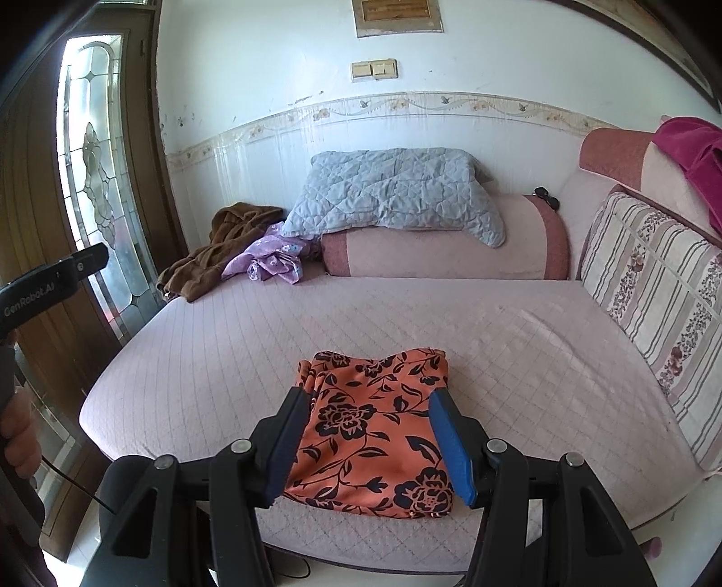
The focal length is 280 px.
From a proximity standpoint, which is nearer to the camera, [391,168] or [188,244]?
[391,168]

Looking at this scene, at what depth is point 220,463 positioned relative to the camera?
68 mm

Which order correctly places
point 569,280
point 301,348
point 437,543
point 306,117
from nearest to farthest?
point 437,543, point 301,348, point 569,280, point 306,117

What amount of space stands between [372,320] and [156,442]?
525 millimetres

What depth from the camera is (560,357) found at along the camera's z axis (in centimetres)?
45.7

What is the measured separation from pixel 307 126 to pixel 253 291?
2.249 feet

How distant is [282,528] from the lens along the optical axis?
27.2 cm

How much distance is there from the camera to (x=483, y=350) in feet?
1.684

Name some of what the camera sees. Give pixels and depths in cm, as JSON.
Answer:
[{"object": "pink bolster", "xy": [451, 253], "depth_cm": 76.5}, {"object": "bed", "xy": [519, 361], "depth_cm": 47.1}, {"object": "grey pillow", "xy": [397, 194], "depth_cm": 70.2}]

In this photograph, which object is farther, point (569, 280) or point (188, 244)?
point (188, 244)

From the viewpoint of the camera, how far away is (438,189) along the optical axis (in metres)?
0.688

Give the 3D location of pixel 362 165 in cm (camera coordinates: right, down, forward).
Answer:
(-1.3, -49.0, 80.2)

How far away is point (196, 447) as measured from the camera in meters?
0.355

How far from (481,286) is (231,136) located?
118.6 centimetres

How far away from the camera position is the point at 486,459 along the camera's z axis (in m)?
0.075

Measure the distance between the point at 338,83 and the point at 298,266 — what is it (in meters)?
0.739

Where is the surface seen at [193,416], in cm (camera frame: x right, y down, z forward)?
(-31.1, 17.7, 40.7)

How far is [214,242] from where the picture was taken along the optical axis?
1.044 meters
